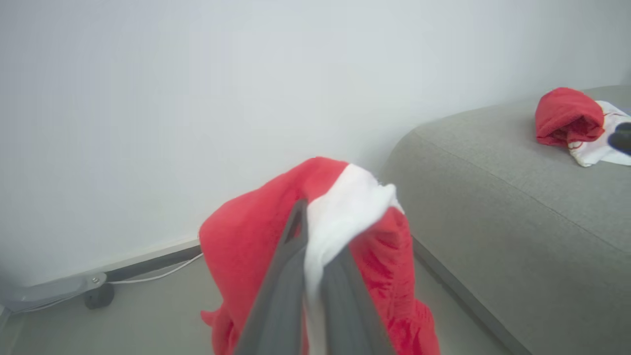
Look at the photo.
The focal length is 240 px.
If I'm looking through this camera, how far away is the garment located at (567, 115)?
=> 14.3 inches
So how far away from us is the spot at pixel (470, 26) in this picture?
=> 24.4 inches
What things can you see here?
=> There are red and white cloth items, a grey padded surface, a pale wall, a cable, and dark gripper fingers.
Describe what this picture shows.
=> A gripper holds up a piece of fabric in front of a plain wall, with more fabric lying on a padded surface to the right.
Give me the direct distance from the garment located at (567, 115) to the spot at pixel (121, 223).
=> 36.1 inches
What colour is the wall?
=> White or very pale grey.
